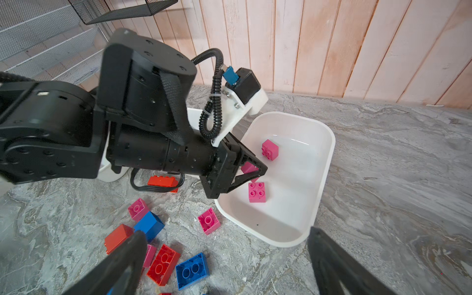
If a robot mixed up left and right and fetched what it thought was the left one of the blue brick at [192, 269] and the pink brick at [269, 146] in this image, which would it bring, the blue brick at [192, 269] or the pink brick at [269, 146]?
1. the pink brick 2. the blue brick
1
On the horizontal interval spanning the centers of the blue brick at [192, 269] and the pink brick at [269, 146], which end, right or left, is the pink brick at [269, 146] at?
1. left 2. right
2
